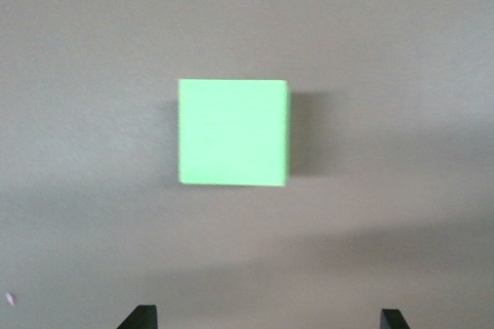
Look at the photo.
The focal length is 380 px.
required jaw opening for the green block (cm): 6
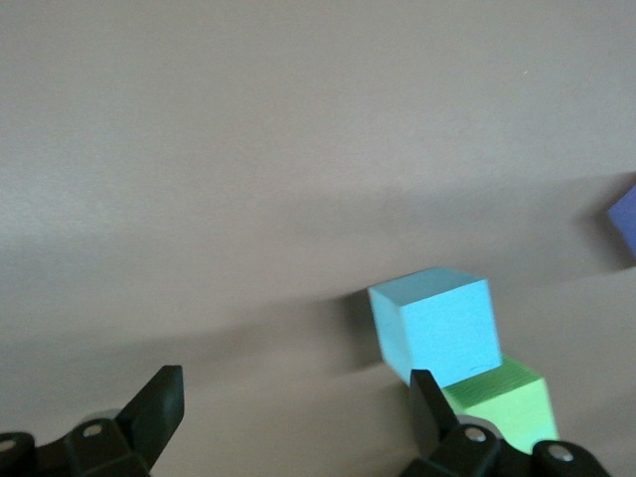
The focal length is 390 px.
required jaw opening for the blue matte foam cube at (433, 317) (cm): 8
